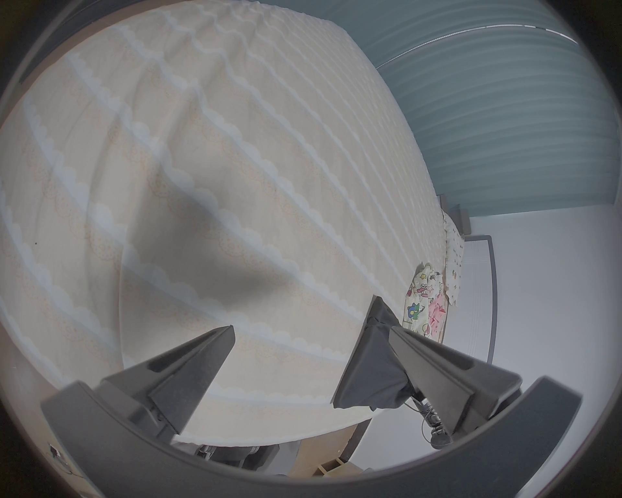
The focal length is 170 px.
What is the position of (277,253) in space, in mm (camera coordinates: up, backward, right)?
(-5, -182, -35)

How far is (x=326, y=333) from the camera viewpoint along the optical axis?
0.23 metres

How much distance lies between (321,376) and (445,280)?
1174 millimetres

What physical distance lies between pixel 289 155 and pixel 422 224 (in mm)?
690

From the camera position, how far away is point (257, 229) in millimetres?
167

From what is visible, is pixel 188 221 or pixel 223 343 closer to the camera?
pixel 223 343

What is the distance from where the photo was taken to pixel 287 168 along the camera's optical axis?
0.20 metres

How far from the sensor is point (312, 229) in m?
0.22

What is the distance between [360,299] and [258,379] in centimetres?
20.6

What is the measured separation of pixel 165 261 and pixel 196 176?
78 millimetres

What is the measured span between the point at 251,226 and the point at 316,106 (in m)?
0.25

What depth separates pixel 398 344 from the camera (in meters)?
0.08

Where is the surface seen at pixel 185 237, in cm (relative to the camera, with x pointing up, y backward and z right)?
(1.0, -12.1, -10.4)

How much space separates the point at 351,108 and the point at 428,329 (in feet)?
2.18

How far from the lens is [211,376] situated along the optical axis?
61mm

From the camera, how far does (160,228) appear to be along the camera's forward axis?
0.11m

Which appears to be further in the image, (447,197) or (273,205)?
(447,197)

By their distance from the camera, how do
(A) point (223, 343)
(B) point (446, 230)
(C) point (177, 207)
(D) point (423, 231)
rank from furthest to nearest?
1. (B) point (446, 230)
2. (D) point (423, 231)
3. (C) point (177, 207)
4. (A) point (223, 343)

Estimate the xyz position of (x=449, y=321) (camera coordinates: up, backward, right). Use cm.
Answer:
(-59.6, -105.7, 114.5)

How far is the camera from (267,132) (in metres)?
0.18

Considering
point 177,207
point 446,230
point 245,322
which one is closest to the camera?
point 177,207

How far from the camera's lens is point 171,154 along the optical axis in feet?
0.36

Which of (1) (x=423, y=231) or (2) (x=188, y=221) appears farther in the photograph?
(1) (x=423, y=231)
